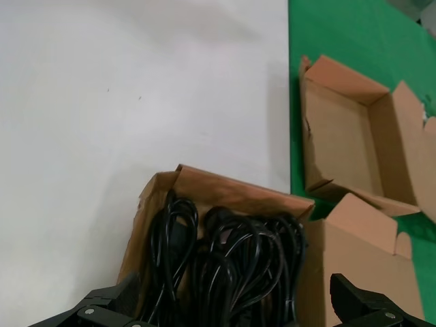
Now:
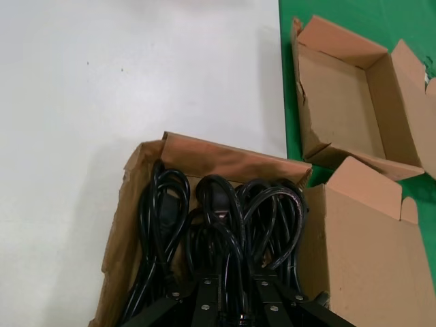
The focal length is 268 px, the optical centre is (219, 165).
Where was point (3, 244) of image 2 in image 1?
[22, 262]
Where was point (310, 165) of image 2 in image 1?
[312, 201]
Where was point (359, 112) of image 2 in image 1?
[360, 147]
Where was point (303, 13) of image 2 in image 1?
[311, 50]
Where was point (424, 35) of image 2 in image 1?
[424, 74]
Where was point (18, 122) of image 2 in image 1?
[42, 145]
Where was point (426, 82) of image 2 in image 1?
[424, 120]
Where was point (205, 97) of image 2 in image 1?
[216, 128]
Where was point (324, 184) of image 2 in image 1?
[324, 219]
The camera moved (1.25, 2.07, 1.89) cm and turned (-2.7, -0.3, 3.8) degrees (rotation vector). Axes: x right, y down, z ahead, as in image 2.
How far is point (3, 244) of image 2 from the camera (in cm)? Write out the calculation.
Same point in image 1: (22, 262)
Lens distortion: small
Without the rotation = (22, 262) rotated by (2.7, 0.3, -3.8) degrees = (34, 260)
Shift in x = 34 - 3 = 31 px
Pixels from centre = 34 - 219 = -185 px
Depth = (focal length * move right - pixels from centre * move ahead) / shift = (268 * 1.25 - (-185) * 1.89) / 31 = (335 - (-349.65)) / 31 = 684.65 / 31 = 22.1 cm
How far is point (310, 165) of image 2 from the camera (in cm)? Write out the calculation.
Same point in image 1: (312, 201)
Lens distortion: small
Without the rotation = (312, 201) rotated by (2.7, 0.3, -3.8) degrees = (315, 182)
Shift in y = 182 - 165 = 17 px
Pixels from centre = 182 - 165 = 17 px
Depth = (focal length * move down - pixels from centre * move ahead) / shift = (268 * 2.07 - 17 * 1.89) / 17 = (554.76 - 32.13) / 17 = 522.63 / 17 = 30.7 cm
